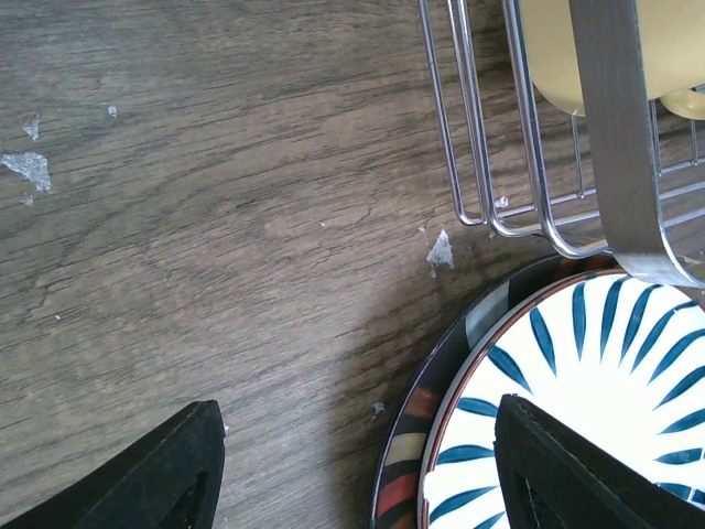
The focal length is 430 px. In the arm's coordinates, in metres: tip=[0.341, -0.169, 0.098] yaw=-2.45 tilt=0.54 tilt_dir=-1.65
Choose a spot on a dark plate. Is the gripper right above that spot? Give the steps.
Dark plate: at (392, 511)
Spot straight below the gripper: (275, 342)
Error right in the image: about 0.041 m
Error up in the image: about -0.071 m
Image right, in the arm's axes = (cos(yaw), sin(yaw)) = (cos(-2.45), sin(-2.45)) = (-0.770, -0.638)
Image up, in the arm's axes = (-sin(yaw), cos(yaw)) = (0.638, -0.770)
Move = error right * image right + error up * image up = 0.041 * (-0.770, -0.638) + (-0.071) * (0.638, -0.770) = (-0.077, 0.029) m
New position = tip + move = (0.341, -0.169) + (-0.077, 0.029) = (0.264, -0.140) m
Length of the move = sqrt((-0.077)^2 + 0.029^2) = 0.082 m
Lined up (within 0.02 m)? 0.082 >= 0.02, so no
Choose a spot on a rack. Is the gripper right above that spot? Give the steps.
Rack: at (644, 220)
Spot straight below the gripper: (275, 342)
Error right in the image: about 0.058 m
Error up in the image: about 0.044 m
Image right, in the arm's axes = (cos(yaw), sin(yaw)) = (cos(-2.45), sin(-2.45)) = (-0.770, -0.638)
Image up, in the arm's axes = (-sin(yaw), cos(yaw)) = (0.638, -0.770)
Move = error right * image right + error up * image up = 0.058 * (-0.770, -0.638) + 0.044 * (0.638, -0.770) = (-0.017, -0.071) m
New position = tip + move = (0.341, -0.169) + (-0.017, -0.071) = (0.324, -0.240) m
Length of the move = sqrt((-0.017)^2 + (-0.071)^2) = 0.073 m
Lined up (within 0.02 m)? 0.073 >= 0.02, so no
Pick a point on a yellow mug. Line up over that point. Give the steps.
Yellow mug: at (672, 24)
Spot straight below the gripper: (275, 342)
Error right in the image: about 0.112 m
Error up in the image: about 0.109 m
Image right, in the arm's axes = (cos(yaw), sin(yaw)) = (cos(-2.45), sin(-2.45)) = (-0.770, -0.638)
Image up, in the arm's axes = (-sin(yaw), cos(yaw)) = (0.638, -0.770)
Move = error right * image right + error up * image up = 0.112 * (-0.770, -0.638) + 0.109 * (0.638, -0.770) = (-0.017, -0.155) m
New position = tip + move = (0.341, -0.169) + (-0.017, -0.155) = (0.324, -0.324) m
Length of the move = sqrt((-0.017)^2 + (-0.155)^2) = 0.156 m
Lined up to begin with (within 0.02 m)? 0.156 >= 0.02, so no
